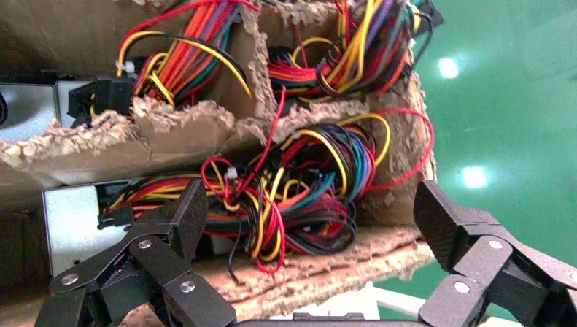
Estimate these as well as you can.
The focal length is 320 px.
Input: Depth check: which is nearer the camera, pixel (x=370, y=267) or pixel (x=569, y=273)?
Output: Between pixel (x=370, y=267) and pixel (x=569, y=273), the one more in the foreground is pixel (x=569, y=273).
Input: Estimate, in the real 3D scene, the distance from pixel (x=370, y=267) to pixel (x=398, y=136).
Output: Pixel (x=370, y=267) and pixel (x=398, y=136) sit about 3.2 in from each other.
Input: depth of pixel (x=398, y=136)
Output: Looking through the camera, pixel (x=398, y=136) is about 7.6 in away.
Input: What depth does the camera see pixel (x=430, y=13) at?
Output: The depth of pixel (x=430, y=13) is 7.3 in.
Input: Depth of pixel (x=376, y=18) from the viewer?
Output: The camera sees pixel (x=376, y=18) at a depth of 5.9 in.
